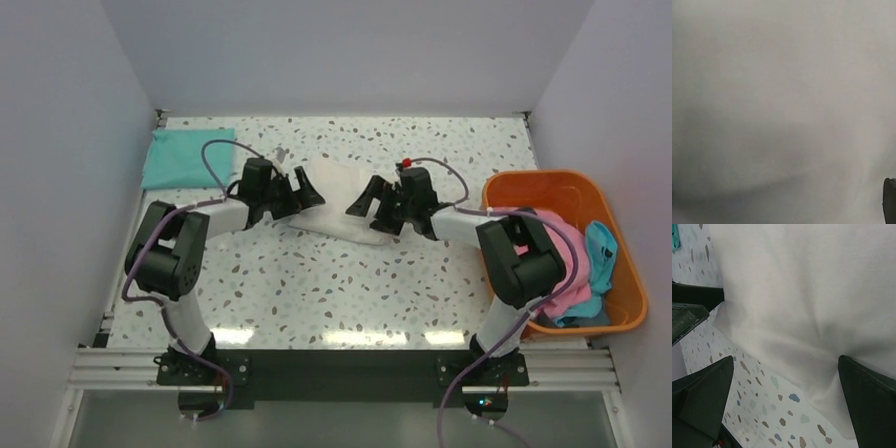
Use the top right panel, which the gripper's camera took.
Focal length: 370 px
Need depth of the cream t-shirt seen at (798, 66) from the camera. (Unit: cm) 18.5 cm.
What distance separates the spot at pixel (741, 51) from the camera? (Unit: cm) 16.5 cm.
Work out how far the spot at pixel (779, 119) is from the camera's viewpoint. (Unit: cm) 17.9 cm.
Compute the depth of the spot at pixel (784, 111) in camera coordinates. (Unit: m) 0.181 m.
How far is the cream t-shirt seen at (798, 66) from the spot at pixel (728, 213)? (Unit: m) 0.079 m.
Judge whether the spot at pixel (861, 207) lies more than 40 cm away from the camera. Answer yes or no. No.
